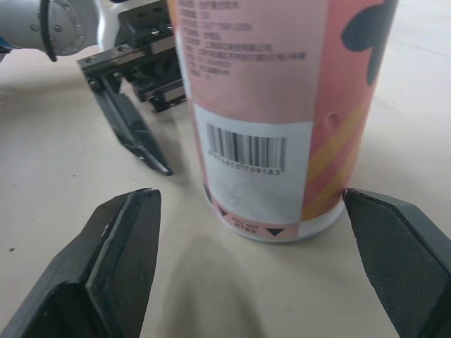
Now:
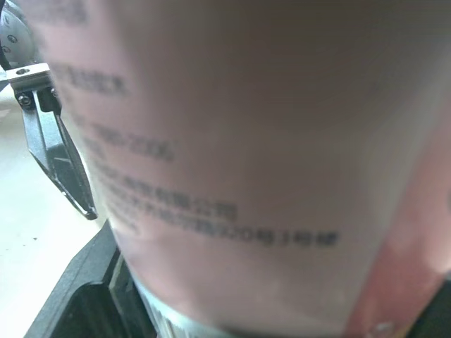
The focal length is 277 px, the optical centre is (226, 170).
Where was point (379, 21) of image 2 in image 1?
out of view
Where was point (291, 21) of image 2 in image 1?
out of view
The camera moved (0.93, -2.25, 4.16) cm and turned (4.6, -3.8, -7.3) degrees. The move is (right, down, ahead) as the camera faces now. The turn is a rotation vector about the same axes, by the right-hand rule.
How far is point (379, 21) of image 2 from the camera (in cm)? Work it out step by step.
In image 1: out of view, so can't triangulate
Estimated depth: about 3.7 cm
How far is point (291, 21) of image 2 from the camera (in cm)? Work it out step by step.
In image 1: out of view, so can't triangulate
Estimated depth: about 3.8 cm
